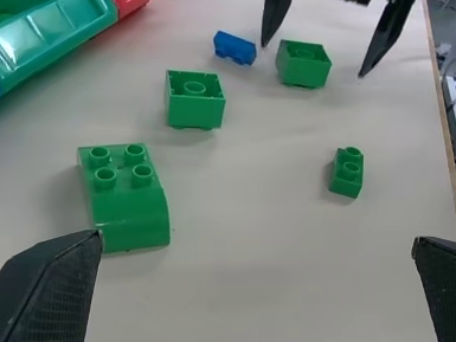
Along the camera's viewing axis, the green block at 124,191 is 18 centimeters out.
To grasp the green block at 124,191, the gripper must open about 3 centimeters.
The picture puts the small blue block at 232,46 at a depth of 31 centimeters.
